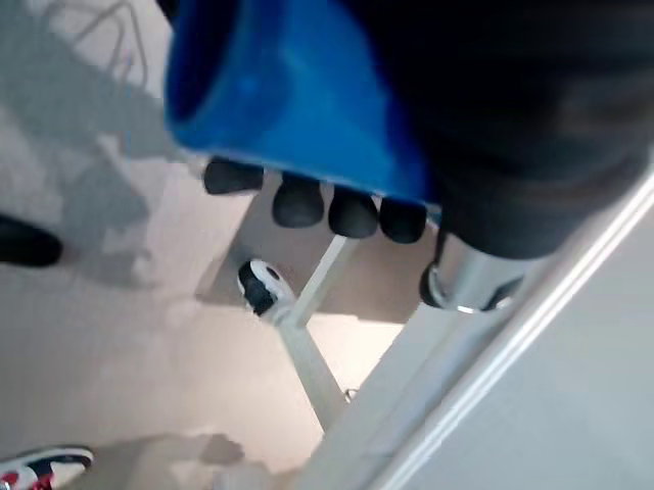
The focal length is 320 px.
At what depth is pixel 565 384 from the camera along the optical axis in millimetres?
133

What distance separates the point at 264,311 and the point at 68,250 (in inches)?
12.19

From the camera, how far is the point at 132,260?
54.1 centimetres

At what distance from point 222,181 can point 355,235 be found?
4.8cm

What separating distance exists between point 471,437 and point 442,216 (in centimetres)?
13.7

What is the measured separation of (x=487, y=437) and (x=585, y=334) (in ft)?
0.213

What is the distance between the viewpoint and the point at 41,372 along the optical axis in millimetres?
573

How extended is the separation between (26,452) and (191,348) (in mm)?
379

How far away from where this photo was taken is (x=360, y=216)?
0.357 feet

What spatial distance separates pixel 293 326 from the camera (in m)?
0.574

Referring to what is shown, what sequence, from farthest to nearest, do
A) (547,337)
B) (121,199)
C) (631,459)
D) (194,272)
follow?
1. (194,272)
2. (121,199)
3. (547,337)
4. (631,459)

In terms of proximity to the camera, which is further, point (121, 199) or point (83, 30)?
point (121, 199)

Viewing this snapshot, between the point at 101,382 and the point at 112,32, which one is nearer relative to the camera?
the point at 112,32

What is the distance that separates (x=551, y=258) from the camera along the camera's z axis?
14.2 centimetres

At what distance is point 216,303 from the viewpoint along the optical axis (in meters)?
0.680

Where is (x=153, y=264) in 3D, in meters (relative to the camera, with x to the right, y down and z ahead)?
(-0.317, 0.007, 0.564)

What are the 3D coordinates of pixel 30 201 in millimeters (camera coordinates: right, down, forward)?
(-407, -79, 428)

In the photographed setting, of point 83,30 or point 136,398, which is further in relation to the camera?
point 136,398

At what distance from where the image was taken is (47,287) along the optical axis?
0.502 m

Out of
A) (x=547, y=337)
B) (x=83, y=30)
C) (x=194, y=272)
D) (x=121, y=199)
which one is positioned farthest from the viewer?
(x=194, y=272)

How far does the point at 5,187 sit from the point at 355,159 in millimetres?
549

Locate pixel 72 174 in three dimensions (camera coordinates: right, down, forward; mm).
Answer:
(-353, -117, 433)

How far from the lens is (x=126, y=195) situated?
480 millimetres
